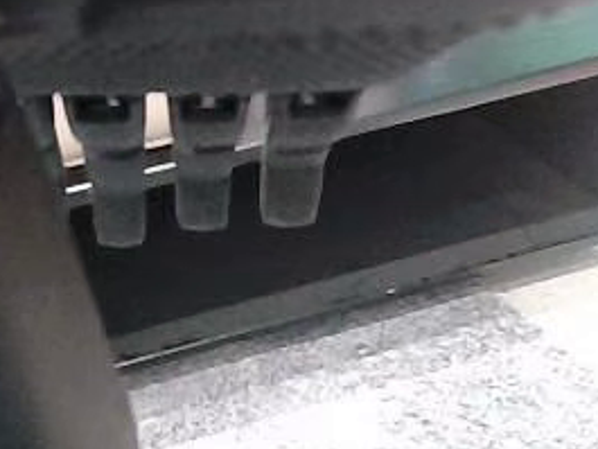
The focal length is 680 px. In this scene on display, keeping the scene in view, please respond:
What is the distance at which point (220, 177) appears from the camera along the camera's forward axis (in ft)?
0.488

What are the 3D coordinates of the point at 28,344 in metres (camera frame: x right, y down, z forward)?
(-0.025, 0.011, 0.058)

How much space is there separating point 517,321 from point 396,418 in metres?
0.162

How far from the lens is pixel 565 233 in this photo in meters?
0.695

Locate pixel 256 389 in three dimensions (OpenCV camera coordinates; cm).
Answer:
(-3.5, 14.0, 57.2)

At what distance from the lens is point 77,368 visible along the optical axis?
6.6 cm

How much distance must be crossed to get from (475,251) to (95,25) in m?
0.637

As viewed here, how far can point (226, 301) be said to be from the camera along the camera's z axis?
1.968 ft

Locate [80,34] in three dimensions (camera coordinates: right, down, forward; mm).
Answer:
(-20, -17, 60)

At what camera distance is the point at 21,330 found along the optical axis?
5.7cm

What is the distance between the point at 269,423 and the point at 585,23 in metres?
0.405

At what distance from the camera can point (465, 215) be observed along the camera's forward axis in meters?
0.704

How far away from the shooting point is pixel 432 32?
2.76 inches

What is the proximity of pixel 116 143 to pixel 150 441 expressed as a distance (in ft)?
1.480

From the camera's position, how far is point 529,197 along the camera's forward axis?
72.9cm

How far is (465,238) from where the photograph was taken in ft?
2.230

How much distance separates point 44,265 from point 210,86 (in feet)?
0.103
